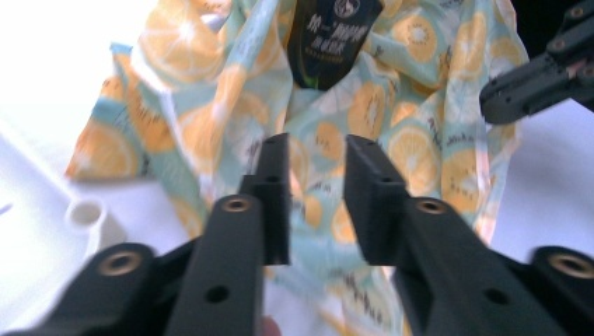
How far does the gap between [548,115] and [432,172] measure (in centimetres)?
21.5

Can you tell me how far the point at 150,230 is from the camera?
177 millimetres

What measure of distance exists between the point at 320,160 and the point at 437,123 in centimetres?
9.7

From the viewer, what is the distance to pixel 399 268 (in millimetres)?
80

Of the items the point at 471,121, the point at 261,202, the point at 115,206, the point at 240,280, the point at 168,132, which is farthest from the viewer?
the point at 471,121

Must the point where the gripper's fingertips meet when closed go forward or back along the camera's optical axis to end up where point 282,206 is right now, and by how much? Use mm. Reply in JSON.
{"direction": "back", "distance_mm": 24}

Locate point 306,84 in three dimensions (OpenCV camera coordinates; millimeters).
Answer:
(6, -56, 205)

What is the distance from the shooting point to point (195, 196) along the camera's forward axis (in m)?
0.15

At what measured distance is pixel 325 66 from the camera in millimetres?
194

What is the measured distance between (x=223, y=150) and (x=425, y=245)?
0.362ft

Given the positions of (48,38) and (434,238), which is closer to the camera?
(434,238)

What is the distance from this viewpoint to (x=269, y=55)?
0.18m

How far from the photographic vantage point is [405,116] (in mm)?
239

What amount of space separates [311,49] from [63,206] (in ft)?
0.56

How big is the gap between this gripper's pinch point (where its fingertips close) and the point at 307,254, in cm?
7.3

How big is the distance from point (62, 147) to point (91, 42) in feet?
0.32

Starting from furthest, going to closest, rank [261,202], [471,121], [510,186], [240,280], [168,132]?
[510,186] > [471,121] > [168,132] > [261,202] > [240,280]

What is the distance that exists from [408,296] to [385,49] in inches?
8.56

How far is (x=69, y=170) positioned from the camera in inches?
6.72

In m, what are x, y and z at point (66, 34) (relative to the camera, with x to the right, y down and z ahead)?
(-0.177, -0.103, 0.232)

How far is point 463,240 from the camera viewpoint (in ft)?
0.21

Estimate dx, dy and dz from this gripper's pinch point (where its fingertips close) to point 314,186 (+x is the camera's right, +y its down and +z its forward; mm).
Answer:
(6, 16, 82)

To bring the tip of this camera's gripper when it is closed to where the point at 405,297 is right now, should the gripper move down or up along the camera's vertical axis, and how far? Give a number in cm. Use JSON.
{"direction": "down", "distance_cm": 3.6}

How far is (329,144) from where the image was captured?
0.20 metres

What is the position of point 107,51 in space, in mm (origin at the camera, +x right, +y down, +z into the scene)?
(-147, -91, 233)

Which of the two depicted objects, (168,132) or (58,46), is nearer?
(168,132)

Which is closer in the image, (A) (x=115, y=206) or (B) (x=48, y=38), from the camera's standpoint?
(A) (x=115, y=206)
